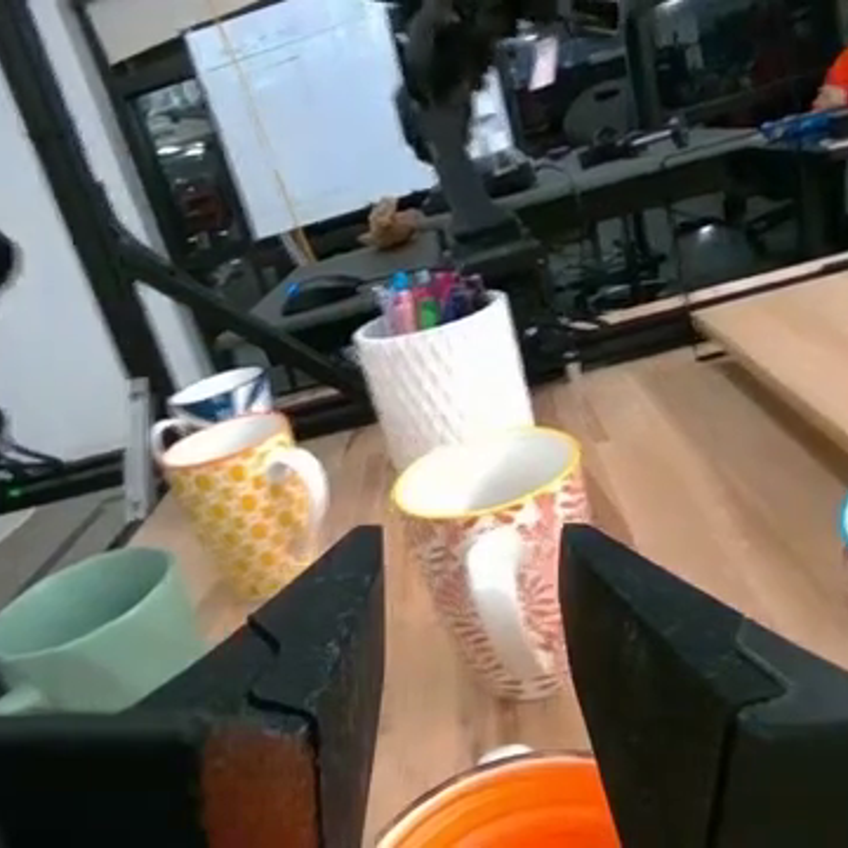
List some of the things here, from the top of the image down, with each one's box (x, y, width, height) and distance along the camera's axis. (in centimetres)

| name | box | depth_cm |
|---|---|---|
| whiteboard | [186, 0, 328, 238] | 306.8 |
| blue patterned mug | [148, 367, 125, 90] | 61.9 |
| yellow patterned mug | [160, 412, 167, 189] | 47.5 |
| pink patterned mug | [393, 426, 196, 274] | 30.5 |

